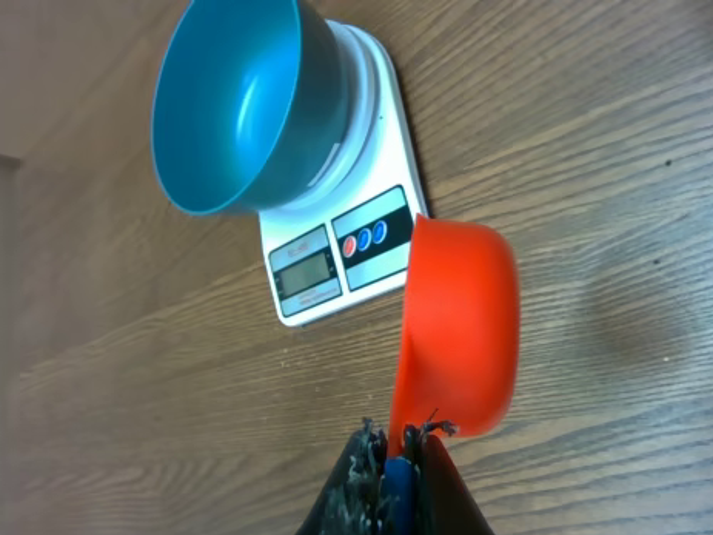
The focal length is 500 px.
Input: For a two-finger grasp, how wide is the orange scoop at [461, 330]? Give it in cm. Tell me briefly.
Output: Maybe 2.7 centimetres.
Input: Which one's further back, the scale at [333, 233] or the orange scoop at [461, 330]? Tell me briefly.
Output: The scale is the more distant one.
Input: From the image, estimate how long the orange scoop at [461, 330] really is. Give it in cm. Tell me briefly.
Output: Approximately 4.8 centimetres.
